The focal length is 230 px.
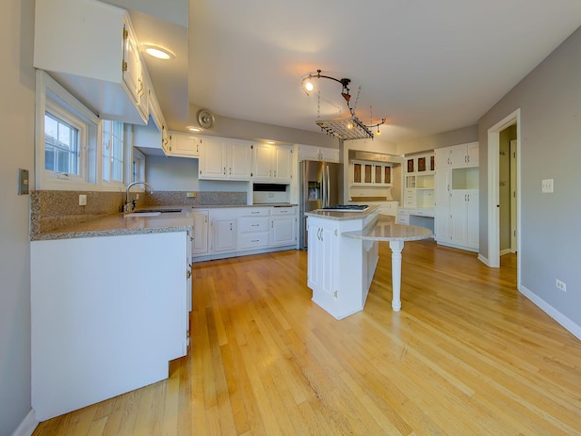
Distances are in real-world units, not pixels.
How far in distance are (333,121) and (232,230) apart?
244cm

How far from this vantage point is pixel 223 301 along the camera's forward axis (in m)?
2.33

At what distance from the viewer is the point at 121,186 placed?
250 cm

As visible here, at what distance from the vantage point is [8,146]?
917mm

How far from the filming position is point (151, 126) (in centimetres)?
278

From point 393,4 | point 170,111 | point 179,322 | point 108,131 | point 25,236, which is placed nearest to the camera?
point 25,236

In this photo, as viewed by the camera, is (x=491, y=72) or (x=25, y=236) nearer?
(x=25, y=236)

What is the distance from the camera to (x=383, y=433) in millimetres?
1021

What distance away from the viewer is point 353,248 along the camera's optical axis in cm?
203

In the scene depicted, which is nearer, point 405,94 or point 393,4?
point 393,4

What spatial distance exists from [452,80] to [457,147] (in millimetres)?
2349

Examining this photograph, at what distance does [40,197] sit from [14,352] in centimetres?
70

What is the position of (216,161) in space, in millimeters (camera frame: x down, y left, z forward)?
(-995, 1322, 3971)

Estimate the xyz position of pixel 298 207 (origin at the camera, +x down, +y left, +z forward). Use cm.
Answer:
(-21, -17, 460)

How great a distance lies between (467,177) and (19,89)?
635cm

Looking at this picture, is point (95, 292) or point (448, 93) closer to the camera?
point (95, 292)

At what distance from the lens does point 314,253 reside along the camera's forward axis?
7.52ft

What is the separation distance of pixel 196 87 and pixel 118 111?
149cm

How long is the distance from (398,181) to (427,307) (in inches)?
201

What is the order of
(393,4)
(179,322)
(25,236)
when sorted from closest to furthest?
1. (25,236)
2. (179,322)
3. (393,4)

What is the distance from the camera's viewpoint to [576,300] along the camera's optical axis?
183 centimetres

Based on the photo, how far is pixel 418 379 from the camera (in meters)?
1.33

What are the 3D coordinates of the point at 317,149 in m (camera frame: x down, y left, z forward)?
(-1.46, -0.58, 4.83)
